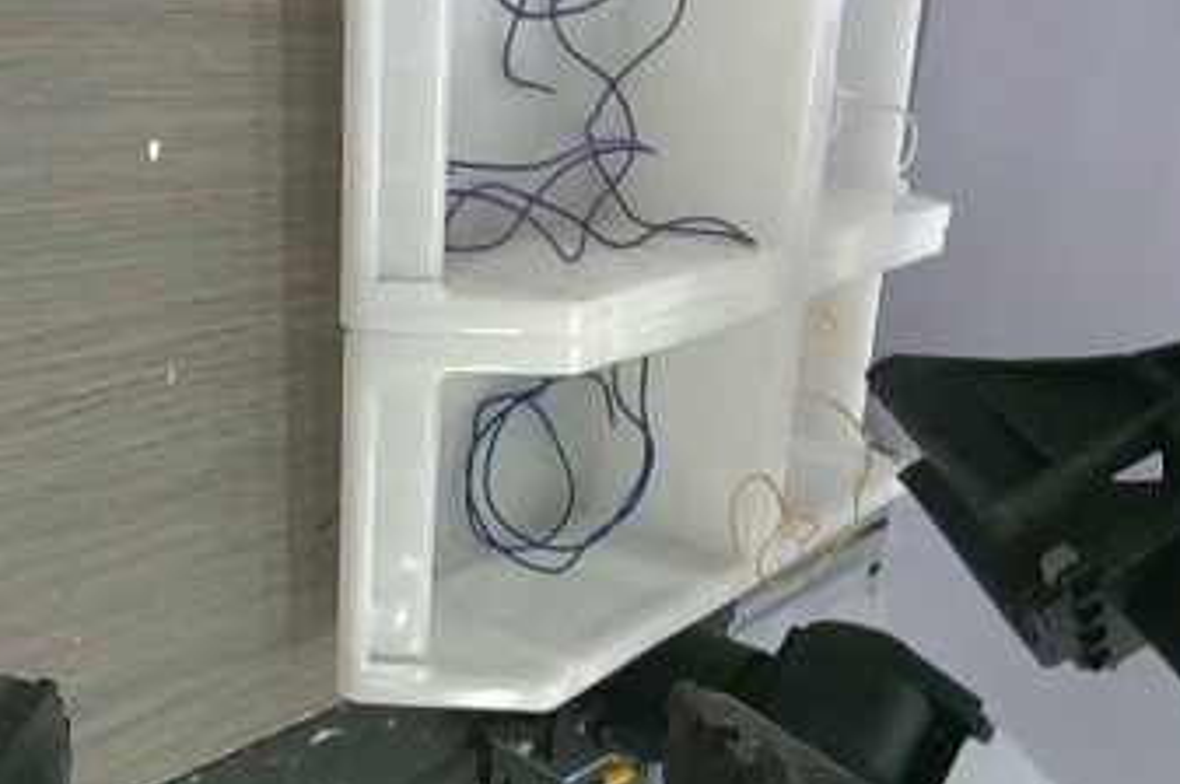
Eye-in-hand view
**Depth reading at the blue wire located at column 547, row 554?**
approximately 20.6 inches

